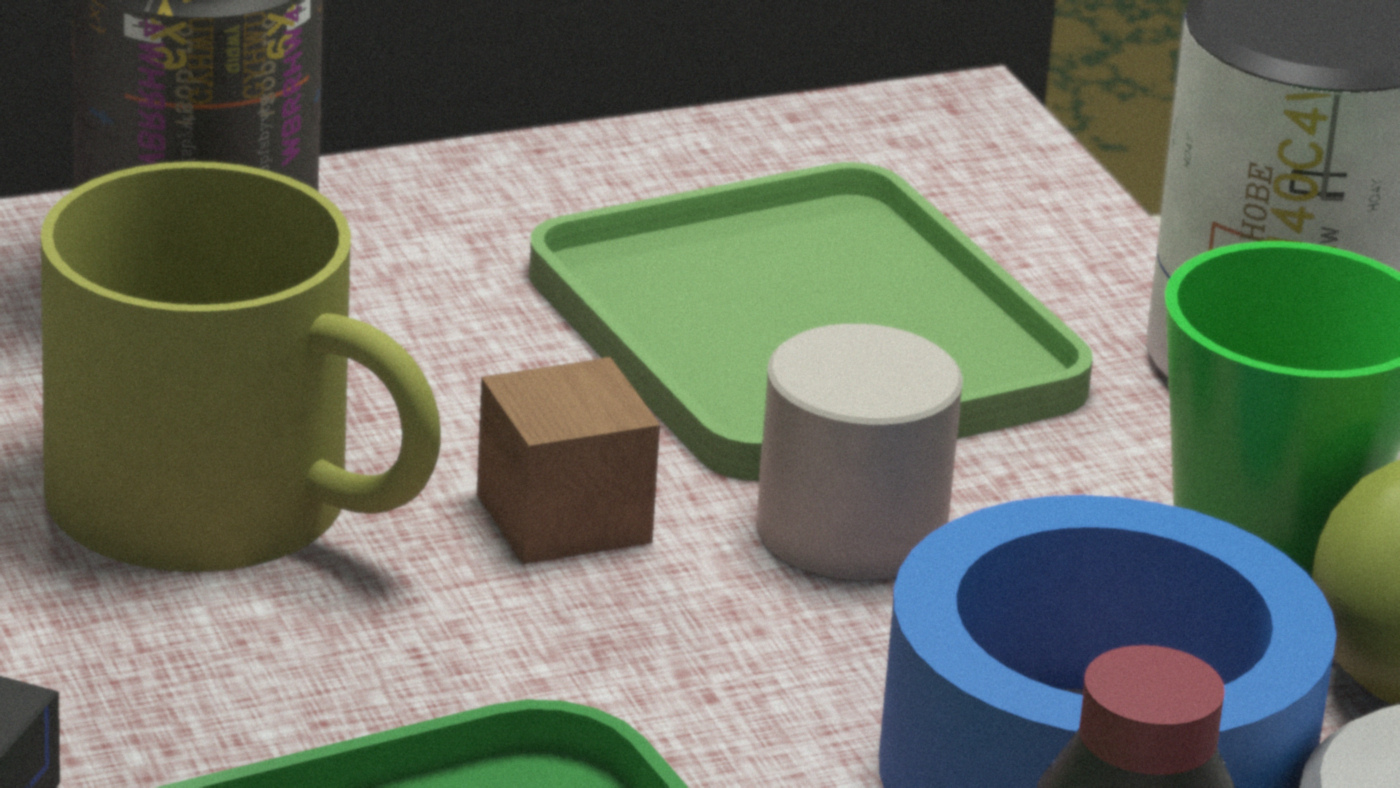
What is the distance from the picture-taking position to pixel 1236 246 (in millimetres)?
1270

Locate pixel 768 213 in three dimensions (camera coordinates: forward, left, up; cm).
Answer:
(142.3, -2.0, 5.3)

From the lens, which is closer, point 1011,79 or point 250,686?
point 250,686

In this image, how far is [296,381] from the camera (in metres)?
1.229

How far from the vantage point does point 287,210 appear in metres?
1.269

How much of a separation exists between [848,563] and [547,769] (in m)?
0.121

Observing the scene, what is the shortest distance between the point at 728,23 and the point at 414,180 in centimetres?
28.4

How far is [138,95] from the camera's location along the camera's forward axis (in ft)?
4.237

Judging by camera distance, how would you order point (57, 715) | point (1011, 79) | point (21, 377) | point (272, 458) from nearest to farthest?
point (57, 715), point (272, 458), point (21, 377), point (1011, 79)

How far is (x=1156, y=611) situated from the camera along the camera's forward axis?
120.6cm

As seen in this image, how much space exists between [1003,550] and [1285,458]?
8.7 cm

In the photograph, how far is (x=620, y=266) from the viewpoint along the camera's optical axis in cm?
139.0

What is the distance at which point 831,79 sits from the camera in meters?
1.715

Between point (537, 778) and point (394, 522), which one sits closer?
point (537, 778)

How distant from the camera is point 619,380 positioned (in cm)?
126.9

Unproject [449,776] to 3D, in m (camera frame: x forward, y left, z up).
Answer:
(1.168, 0.060, -0.092)

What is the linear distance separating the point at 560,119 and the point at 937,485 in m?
0.471
